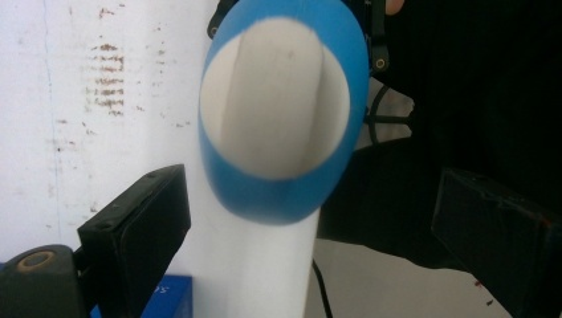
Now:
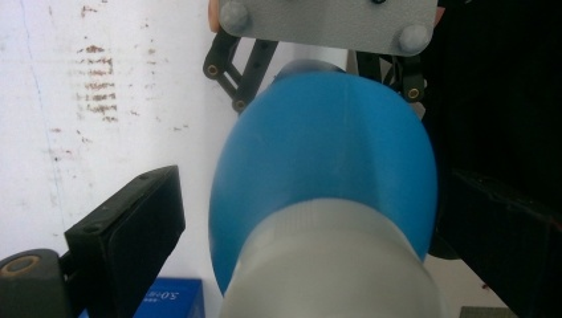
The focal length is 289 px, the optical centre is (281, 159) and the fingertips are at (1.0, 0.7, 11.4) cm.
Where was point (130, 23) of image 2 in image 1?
[144, 26]
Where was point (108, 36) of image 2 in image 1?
[122, 36]
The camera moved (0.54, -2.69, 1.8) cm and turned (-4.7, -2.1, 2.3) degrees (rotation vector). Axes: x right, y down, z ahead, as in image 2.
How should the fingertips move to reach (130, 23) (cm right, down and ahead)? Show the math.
Match in image 1: (144, 26)
Lens distortion: small
With the camera's turn undone = (144, 26) rotated by (4.7, 2.1, -2.3) degrees = (146, 4)
Disparity in y = 4 − 23 = -19 px
Pixels from centre = 4 − 159 = -155 px
Depth = (focal length × move down − pixels from centre × move ahead) / disparity = (289 × (-2.69) − (-155) × 1.8) / (-19) = (-777.41 − (-279)) / (-19) = -498.41 / (-19) = 26.2 cm
Right of the camera ≈ -13.8 cm
Down from the camera ≈ -12.5 cm
Offset = (right, down, depth) − fingertips = (-13.8, -12.5, 26.2) − (1.0, 0.7, 11.4) = (-14.8, -13.2, 14.8) cm
Would the fingertips close on that exact spot? no
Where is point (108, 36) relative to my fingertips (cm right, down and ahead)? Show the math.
Match in image 1: (122, 36)
Lens distortion: small
With the camera's turn undone = (122, 36) rotated by (4.7, 2.1, -2.3) degrees = (124, 16)
Disparity in y = 16 − 36 = -20 px
Pixels from centre = 16 − 159 = -143 px
Depth = (focal length × move down − pixels from centre × move ahead) / disparity = (289 × (-2.69) − (-143) × 1.8) / (-20) = (-777.41 − (-257.4)) / (-20) = -520.01 / (-20) = 26.0 cm
Right of the camera ≈ -15.8 cm
Down from the camera ≈ -11.2 cm
Offset = (right, down, depth) − fingertips = (-15.8, -11.2, 26.0) − (1.0, 0.7, 11.4) = (-16.8, -11.9, 14.6) cm
Would the fingertips close on that exact spot? no
